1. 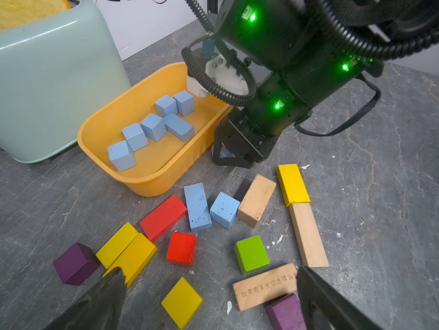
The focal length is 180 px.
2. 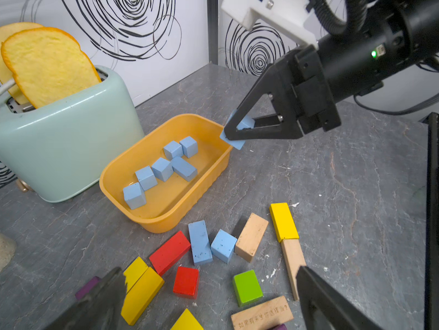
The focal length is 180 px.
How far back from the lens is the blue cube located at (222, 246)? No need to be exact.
27 centimetres
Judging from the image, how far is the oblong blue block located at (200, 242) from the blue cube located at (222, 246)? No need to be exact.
4 centimetres
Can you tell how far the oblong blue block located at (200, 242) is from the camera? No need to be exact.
29 centimetres
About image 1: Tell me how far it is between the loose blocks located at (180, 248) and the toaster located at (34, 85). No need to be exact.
28 centimetres
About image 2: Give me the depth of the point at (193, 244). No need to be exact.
29 centimetres
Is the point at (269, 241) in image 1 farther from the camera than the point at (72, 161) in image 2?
no
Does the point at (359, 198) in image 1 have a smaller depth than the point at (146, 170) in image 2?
yes
